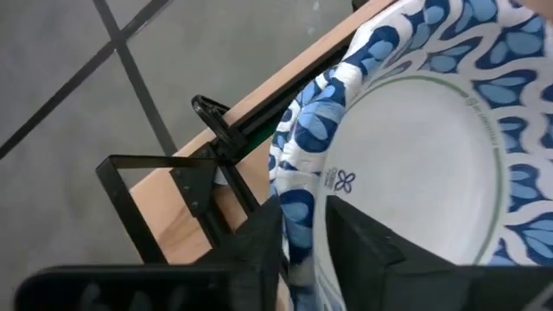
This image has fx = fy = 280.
viewer distance to pixel (529, 111) = 15.7 centimetres
pixel (146, 121) to pixel (111, 70) straight line = 37.7 centimetres
measured depth of pixel (379, 276) = 6.2 centimetres
far object pixel (271, 246) vs pixel (427, 185) = pixel (427, 185)
est. distance pixel (427, 185) to pixel (467, 206) = 3.1 centimetres
true distance pixel (271, 246) to pixel (379, 276) = 2.6 centimetres
camera range to pixel (111, 70) = 149.3 centimetres
pixel (146, 121) camera depth = 141.3 centimetres
